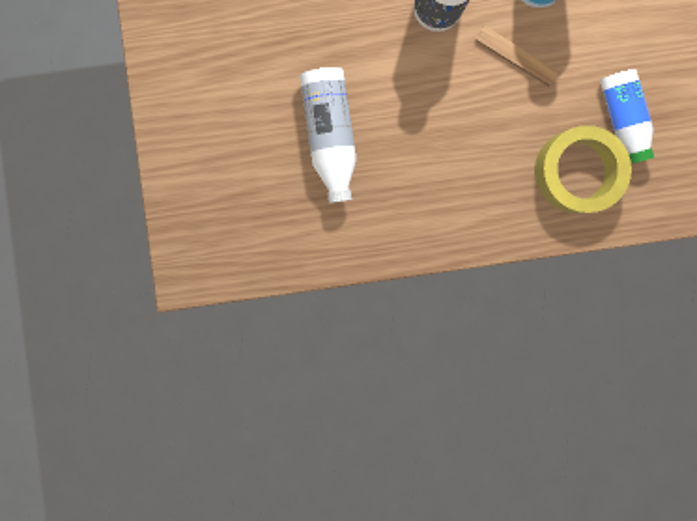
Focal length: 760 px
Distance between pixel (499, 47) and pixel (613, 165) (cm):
21 cm
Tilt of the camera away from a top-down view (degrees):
3°
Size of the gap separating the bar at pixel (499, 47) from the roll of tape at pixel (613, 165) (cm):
6 cm
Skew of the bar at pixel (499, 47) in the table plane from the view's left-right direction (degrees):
32°
